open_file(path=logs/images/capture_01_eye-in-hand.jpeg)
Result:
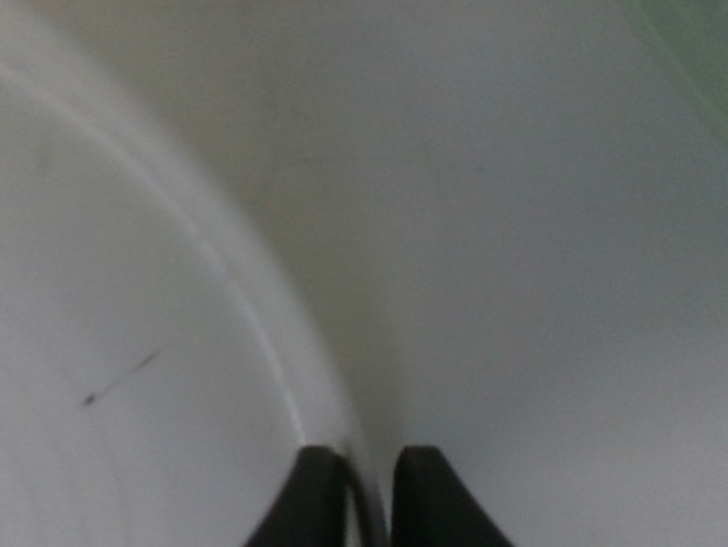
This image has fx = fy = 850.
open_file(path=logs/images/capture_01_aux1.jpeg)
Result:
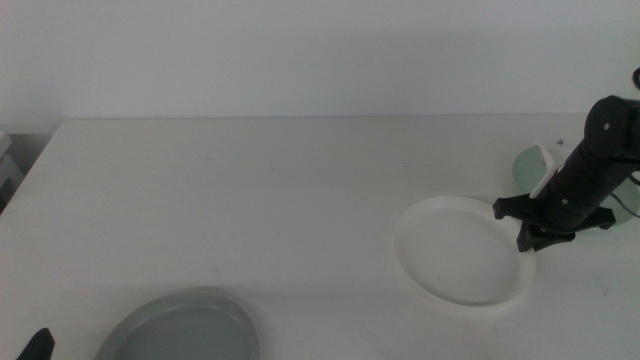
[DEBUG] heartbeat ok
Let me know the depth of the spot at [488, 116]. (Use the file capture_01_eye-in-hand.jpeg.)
about 0.117 m
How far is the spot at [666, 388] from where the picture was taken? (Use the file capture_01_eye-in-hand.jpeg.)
about 0.124 m
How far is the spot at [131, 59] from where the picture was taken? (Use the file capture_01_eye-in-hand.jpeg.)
about 0.118 m
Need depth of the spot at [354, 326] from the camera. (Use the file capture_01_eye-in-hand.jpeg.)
about 0.124 m
